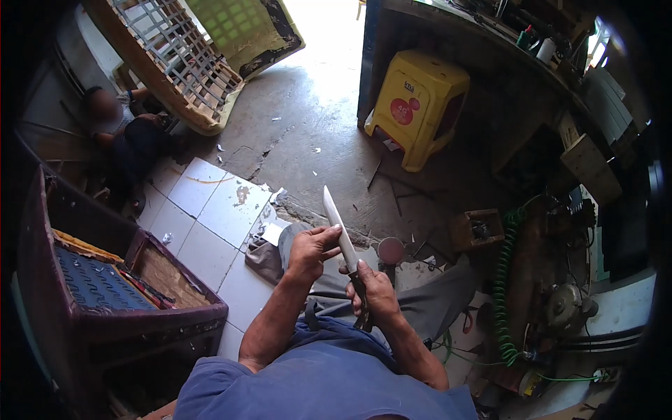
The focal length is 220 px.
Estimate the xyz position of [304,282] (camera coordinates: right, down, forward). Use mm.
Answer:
(-52, 120, 367)

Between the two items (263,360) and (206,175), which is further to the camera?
(206,175)

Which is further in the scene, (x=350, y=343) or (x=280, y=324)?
(x=350, y=343)

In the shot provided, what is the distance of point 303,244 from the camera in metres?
0.378

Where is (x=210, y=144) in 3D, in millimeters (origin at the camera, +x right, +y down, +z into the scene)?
(-713, -413, 1053)

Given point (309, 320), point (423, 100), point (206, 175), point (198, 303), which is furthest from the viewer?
point (206, 175)

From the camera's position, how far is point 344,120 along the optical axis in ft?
3.538

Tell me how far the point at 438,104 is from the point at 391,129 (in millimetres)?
286

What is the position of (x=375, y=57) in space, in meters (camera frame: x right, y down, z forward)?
(0.169, -0.629, 0.675)

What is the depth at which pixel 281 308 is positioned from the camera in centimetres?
35.2

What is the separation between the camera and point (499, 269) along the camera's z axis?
688mm

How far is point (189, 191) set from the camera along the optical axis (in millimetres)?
928

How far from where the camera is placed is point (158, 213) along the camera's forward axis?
0.880 metres

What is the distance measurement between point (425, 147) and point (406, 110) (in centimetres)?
18.3

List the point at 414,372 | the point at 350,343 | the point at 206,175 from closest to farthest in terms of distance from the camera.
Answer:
the point at 414,372, the point at 350,343, the point at 206,175

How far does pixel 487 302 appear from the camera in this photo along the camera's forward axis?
0.749 metres

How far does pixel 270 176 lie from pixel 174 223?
55.9 cm

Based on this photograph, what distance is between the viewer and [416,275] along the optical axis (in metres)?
0.801

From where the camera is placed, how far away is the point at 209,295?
0.740 m

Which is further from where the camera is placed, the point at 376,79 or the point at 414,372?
the point at 376,79

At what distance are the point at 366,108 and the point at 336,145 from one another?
0.240 metres

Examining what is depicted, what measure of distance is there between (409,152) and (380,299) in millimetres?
727

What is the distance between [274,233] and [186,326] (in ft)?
1.679
